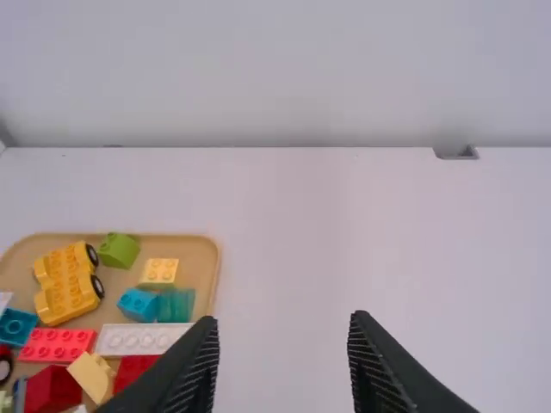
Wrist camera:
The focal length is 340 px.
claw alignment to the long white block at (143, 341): Left by 0.137 m, down by 0.187 m
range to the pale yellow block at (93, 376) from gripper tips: 0.276 m
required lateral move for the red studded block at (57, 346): Left
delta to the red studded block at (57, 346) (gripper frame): Left by 0.221 m, down by 0.191 m, forward by 0.163 m
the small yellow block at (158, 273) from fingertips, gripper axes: Left by 0.138 m, down by 0.155 m, forward by 0.233 m
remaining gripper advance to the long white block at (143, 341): 0.167 m
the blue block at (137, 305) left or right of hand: Left
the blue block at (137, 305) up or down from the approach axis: Down
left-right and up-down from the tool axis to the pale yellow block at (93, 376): Left by 0.164 m, down by 0.183 m
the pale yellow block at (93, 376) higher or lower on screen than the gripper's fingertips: Lower
